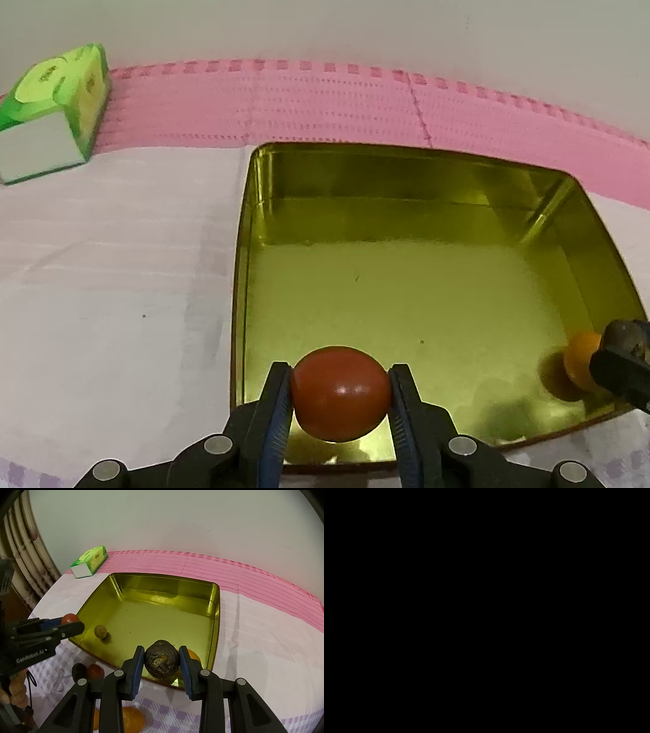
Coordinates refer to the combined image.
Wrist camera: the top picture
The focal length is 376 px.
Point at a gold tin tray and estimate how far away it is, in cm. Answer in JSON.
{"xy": [263, 253], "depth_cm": 22.7}
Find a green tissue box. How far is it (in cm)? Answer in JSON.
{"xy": [47, 113], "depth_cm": 20.5}
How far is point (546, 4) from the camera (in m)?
0.288
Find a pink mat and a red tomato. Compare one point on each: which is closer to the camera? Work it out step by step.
Pink mat: at (397, 106), depth ≈ 33.7 cm
Red tomato: at (339, 392), depth ≈ 10.2 cm
Comparison: 10.2 < 33.7
Closer to the camera: red tomato
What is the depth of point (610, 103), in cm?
37.8
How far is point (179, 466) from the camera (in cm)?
6.8
